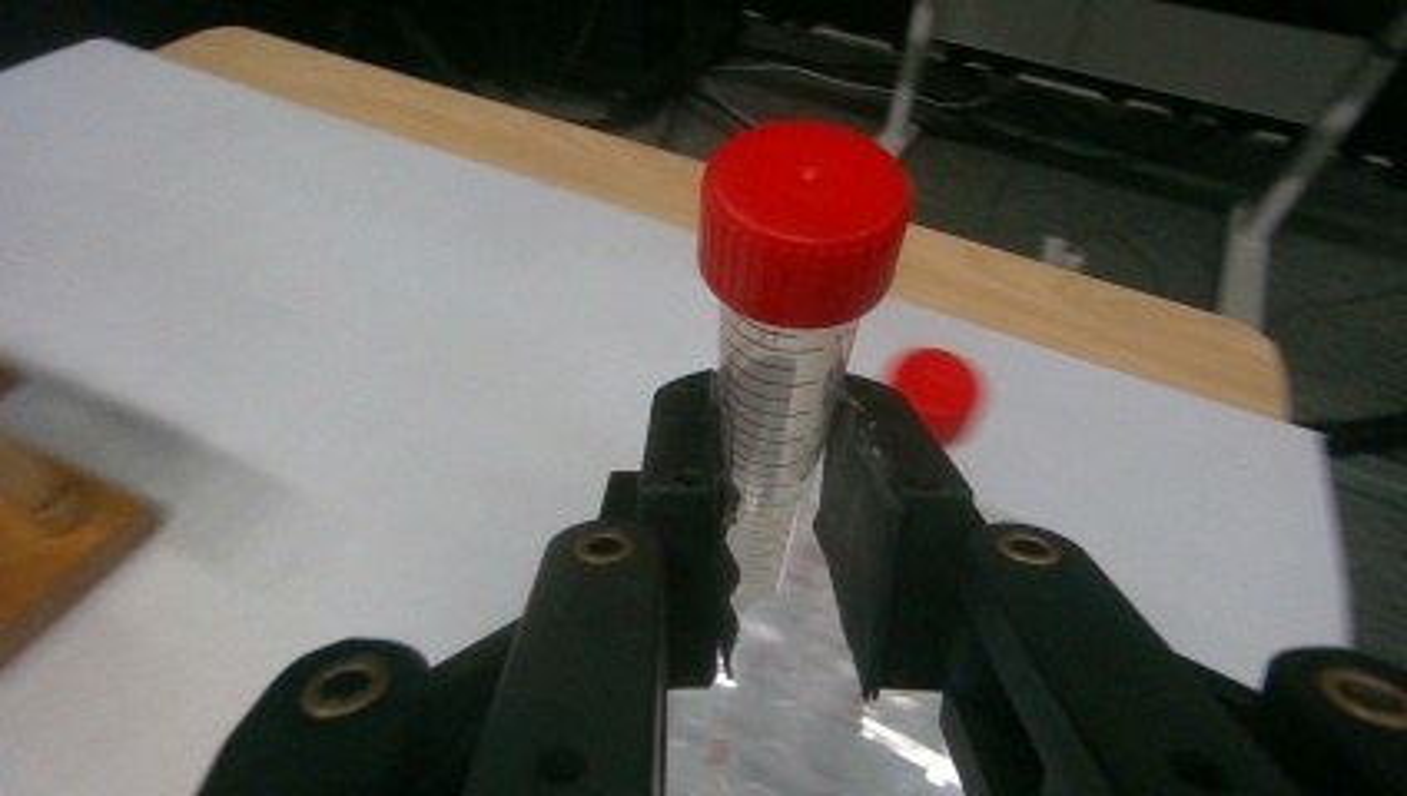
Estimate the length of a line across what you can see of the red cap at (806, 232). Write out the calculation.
Actual size ≈ 1.7 cm
Edges: (806, 124), (806, 326)
Size in the image = 326 - 124 = 202 px
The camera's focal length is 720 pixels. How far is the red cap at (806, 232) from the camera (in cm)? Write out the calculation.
Depth = focal length · actual size / size in the image = 720 · 1.7 / 202 = 6.1 cm
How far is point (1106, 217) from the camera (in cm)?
148.2
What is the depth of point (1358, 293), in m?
1.340
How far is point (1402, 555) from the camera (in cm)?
101.7
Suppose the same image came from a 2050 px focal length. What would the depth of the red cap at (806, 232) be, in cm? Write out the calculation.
Depth = focal length · actual size / size in the image = 2050 · 1.7 / 202 = 17.3 cm
